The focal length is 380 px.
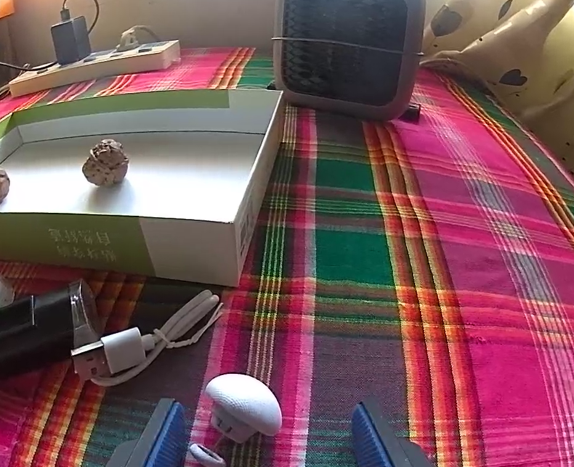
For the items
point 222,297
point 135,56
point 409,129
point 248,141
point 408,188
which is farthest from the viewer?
point 135,56

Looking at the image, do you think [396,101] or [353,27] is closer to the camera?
[353,27]

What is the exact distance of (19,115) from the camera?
263mm

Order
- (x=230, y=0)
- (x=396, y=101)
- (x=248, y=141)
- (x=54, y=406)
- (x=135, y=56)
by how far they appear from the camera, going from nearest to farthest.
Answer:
1. (x=54, y=406)
2. (x=248, y=141)
3. (x=396, y=101)
4. (x=135, y=56)
5. (x=230, y=0)

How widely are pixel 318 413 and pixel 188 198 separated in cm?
13.6

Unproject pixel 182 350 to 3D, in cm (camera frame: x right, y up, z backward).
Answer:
(-4.0, -4.3, -13.5)

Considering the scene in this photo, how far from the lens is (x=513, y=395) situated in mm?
125

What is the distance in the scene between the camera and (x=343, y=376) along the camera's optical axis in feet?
0.43

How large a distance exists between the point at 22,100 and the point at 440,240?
0.53 meters

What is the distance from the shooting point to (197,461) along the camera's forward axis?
0.335 feet

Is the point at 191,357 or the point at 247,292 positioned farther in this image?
the point at 247,292

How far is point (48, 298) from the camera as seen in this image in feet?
0.41

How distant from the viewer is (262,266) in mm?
171

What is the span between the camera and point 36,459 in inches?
3.72

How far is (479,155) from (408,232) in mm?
150

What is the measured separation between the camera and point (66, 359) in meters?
0.13

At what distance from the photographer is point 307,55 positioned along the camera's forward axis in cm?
28.2

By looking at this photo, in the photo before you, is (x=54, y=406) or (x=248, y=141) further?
(x=248, y=141)

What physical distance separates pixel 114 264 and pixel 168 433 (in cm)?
9.1

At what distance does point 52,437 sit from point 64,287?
0.06 m

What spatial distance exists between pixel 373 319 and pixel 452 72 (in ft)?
1.60

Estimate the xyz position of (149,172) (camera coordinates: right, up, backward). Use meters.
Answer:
(-0.086, 0.041, -0.229)

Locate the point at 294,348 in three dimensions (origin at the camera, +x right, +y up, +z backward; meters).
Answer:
(0.003, -0.043, -0.139)
